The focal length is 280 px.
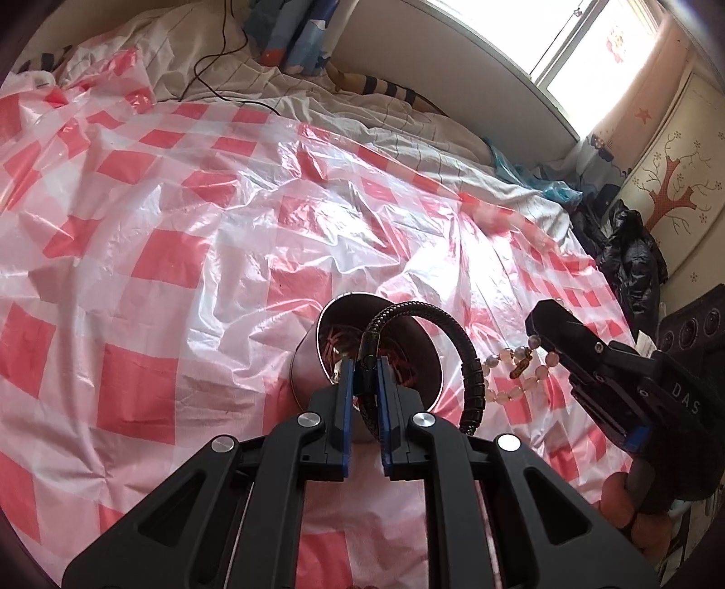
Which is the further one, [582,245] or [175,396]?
[582,245]

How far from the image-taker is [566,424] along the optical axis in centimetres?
26.6

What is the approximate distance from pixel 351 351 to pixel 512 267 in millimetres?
392

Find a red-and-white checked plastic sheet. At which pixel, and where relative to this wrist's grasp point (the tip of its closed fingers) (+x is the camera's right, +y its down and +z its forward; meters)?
[181,253], offset (-0.141, -0.068, 0.055)

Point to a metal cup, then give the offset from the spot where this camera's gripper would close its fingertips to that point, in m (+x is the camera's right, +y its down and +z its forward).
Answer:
(313, 357), offset (-0.027, 0.001, 0.027)

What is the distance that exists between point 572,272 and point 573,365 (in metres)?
0.723

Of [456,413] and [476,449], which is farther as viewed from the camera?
[456,413]

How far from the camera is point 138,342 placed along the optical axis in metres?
0.134

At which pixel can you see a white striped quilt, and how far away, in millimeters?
[408,122], 642 millimeters

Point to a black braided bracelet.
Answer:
(458, 335)

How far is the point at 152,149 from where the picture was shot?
238 mm

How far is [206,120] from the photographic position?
0.331 m

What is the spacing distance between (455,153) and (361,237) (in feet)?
1.970

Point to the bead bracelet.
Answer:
[517, 376]

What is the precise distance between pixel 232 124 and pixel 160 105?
0.552ft

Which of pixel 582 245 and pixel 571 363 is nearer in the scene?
pixel 571 363

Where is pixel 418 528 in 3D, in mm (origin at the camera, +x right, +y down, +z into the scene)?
(42, 166, 145)

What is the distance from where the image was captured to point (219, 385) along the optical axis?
148 mm

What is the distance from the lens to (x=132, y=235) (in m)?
0.165

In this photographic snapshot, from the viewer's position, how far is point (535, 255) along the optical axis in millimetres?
559

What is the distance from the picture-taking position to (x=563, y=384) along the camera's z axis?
1.014 ft

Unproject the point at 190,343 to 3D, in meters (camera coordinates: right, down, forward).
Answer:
(-0.107, 0.030, 0.152)
